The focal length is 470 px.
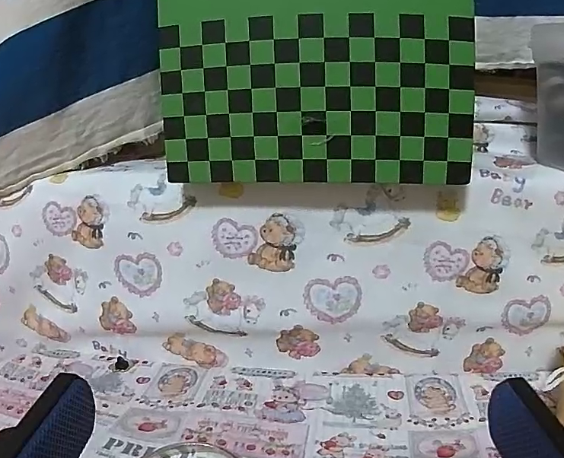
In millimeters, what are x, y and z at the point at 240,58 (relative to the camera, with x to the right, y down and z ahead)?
(-22, -90, 237)

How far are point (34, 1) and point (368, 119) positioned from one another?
0.23 meters

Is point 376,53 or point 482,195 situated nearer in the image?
point 376,53

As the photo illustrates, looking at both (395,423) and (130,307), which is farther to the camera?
(130,307)

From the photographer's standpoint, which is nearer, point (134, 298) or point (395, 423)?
point (395, 423)

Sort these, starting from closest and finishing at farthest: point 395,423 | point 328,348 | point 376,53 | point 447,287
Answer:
point 376,53
point 395,423
point 447,287
point 328,348

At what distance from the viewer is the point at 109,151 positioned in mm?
323

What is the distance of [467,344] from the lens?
292 millimetres

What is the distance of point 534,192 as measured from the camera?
257 mm

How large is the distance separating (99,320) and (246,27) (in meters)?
0.23

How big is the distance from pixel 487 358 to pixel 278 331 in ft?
0.48

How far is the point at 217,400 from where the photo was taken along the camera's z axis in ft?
0.91

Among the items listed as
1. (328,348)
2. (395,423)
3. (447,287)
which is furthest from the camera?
(328,348)

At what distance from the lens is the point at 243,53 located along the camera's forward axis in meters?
0.23

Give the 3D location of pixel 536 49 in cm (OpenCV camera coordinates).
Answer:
(17.8, -12.8, 27.6)

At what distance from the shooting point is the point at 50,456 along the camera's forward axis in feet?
0.26

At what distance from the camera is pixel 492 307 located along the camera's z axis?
27.7 cm

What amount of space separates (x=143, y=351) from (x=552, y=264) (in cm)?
29.4

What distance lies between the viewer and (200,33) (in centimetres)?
23.5

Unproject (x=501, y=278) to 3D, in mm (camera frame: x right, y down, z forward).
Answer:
(139, 30, 271)

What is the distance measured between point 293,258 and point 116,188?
12.7 centimetres

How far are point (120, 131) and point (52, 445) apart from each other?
274 millimetres

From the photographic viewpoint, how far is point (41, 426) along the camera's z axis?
79 mm
